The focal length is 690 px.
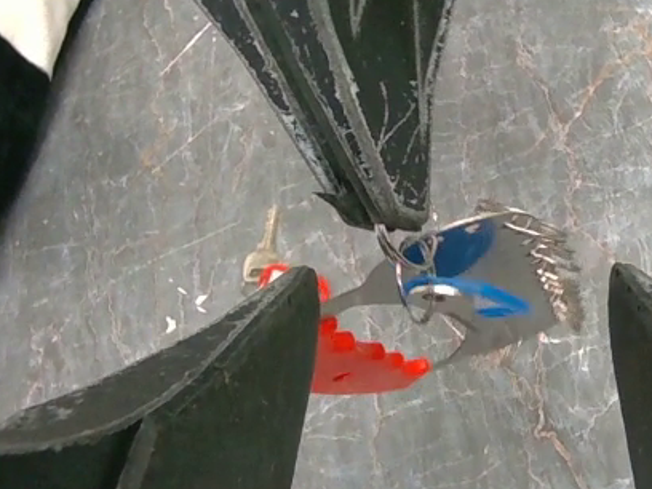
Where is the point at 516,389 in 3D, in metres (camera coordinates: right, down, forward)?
(0.100, 0.076, 0.354)

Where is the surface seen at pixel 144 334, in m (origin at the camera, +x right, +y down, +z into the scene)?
(-0.112, 0.057, 0.480)

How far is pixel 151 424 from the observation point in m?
0.080

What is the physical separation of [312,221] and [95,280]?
165 mm

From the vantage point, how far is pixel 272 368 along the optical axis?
120mm

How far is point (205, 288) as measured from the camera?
0.471m

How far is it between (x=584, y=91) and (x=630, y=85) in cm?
2.8

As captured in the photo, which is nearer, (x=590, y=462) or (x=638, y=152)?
(x=590, y=462)

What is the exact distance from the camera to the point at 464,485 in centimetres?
35.1

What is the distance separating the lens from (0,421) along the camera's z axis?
1.665ft

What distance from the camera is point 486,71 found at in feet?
1.421

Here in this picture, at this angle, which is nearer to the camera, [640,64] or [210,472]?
[210,472]

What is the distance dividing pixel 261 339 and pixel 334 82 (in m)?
0.043

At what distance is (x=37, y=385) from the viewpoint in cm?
50.4

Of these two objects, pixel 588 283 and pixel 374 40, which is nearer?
pixel 374 40

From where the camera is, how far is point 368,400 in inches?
15.43

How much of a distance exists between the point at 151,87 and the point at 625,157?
370 millimetres
